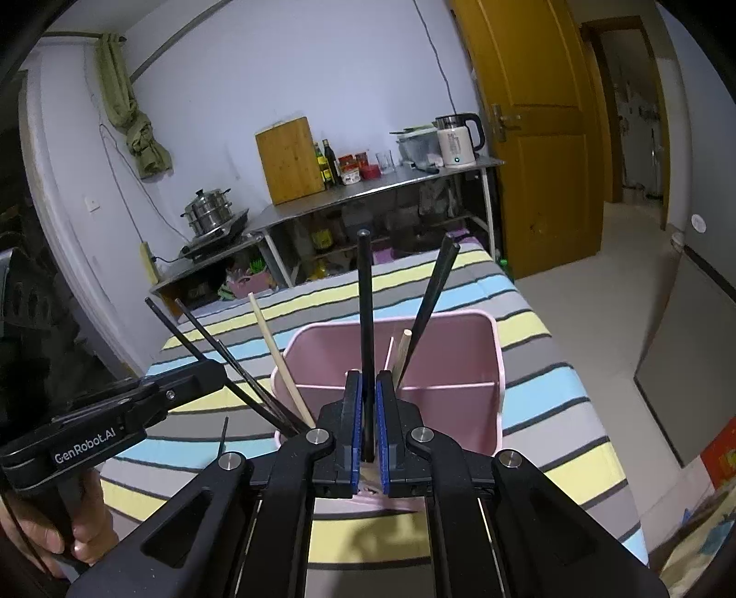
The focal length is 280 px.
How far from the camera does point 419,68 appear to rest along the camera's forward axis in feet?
3.615

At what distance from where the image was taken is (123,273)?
3.295ft

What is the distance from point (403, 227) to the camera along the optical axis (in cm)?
145.5

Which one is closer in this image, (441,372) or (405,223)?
(441,372)

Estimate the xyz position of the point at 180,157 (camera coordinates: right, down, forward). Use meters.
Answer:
(-1.123, -0.913, 1.254)

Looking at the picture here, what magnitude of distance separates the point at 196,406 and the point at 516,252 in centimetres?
155.3

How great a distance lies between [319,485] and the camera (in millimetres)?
63

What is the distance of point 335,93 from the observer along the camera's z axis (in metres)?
1.180

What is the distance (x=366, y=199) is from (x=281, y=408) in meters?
1.422

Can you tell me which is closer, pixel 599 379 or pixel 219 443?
pixel 219 443

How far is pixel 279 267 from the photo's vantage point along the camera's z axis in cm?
125.3

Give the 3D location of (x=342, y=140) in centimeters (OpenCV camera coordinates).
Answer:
(-12.9, -90.6, 133.2)

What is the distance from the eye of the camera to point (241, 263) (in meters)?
1.262

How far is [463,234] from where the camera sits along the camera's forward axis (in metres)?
1.340

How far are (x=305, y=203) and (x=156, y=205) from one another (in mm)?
997

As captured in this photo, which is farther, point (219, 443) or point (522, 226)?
point (522, 226)

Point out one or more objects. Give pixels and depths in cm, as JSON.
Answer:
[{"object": "pink divided utensil holder", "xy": [460, 331], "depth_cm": 18.8}]

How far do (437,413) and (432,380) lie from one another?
43 millimetres
